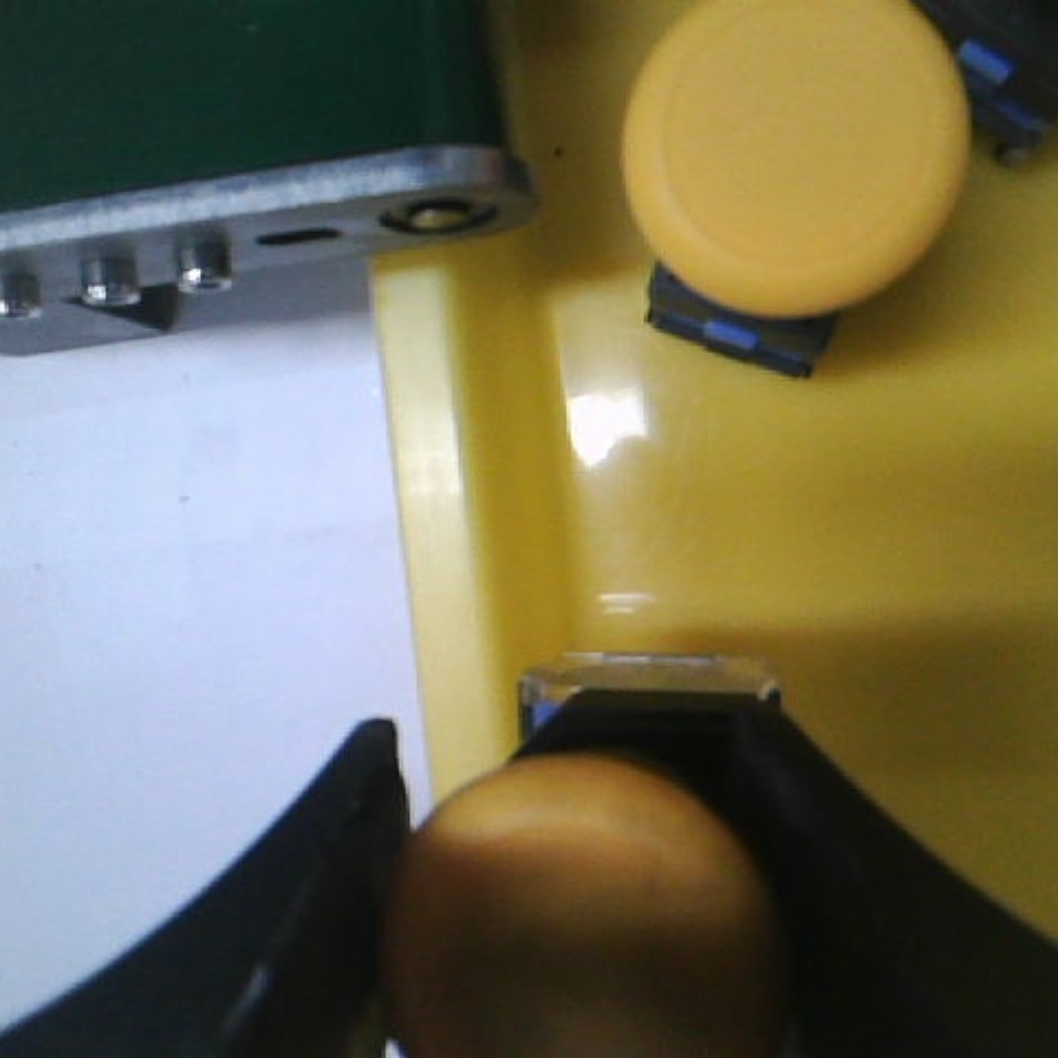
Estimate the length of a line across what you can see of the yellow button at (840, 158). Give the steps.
Physical span ~ 4.0 cm
Edge pixels: (622, 158), (966, 158)
Span in pixels = 966 - 622 = 344 px
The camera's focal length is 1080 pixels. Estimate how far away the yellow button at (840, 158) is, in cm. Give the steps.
Distance = focal length * physical span / span in pixels = 1080 * 4.0 / 344 = 12.6 cm
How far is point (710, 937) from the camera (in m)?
0.089
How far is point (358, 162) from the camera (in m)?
0.139
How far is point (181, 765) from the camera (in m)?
0.219
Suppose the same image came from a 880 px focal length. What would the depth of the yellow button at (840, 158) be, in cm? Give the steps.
Distance = focal length * physical span / span in pixels = 880 * 4.0 / 344 = 10.2 cm
